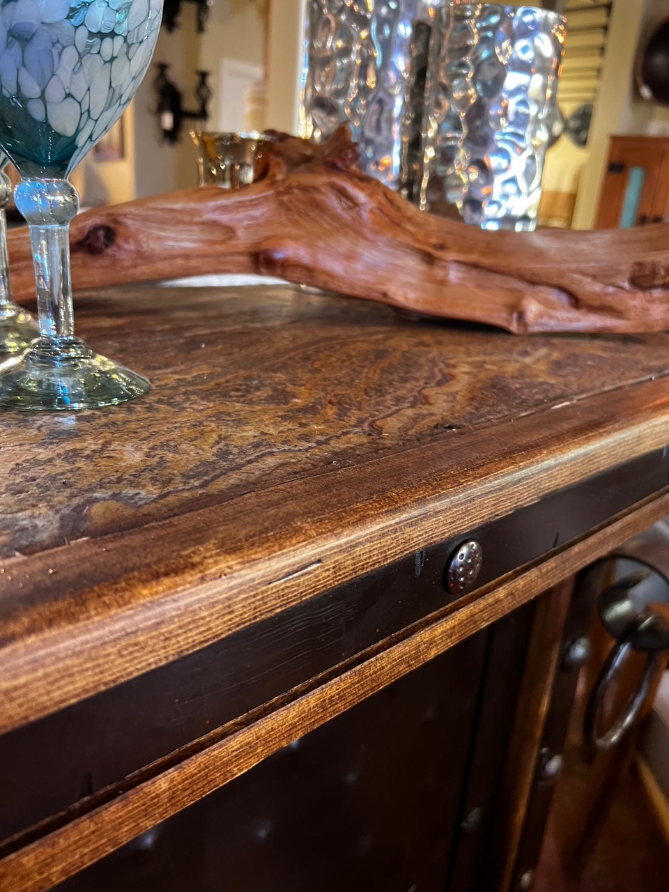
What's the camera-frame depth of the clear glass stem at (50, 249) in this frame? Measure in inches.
19.8 in
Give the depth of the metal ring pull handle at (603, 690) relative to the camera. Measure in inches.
25.9 in
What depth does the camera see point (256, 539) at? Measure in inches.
16.4 in
